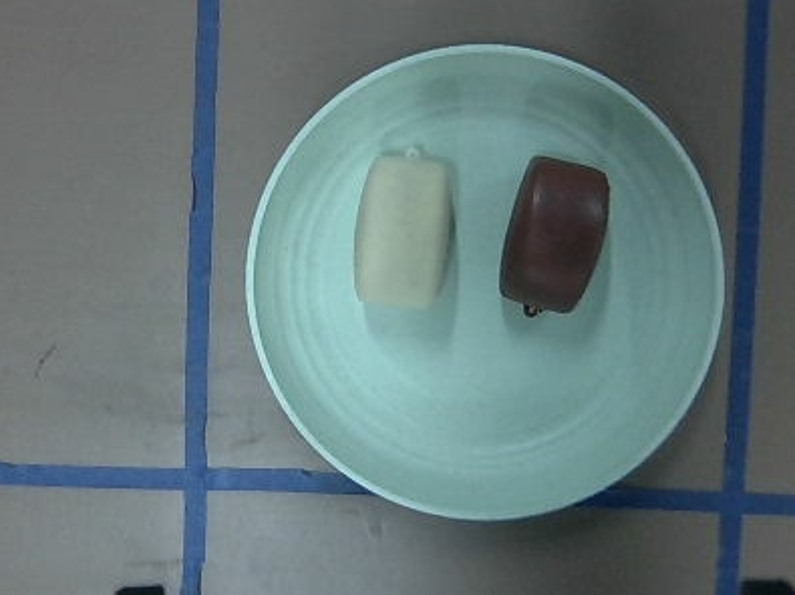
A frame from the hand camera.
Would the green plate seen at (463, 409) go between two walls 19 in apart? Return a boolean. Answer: True
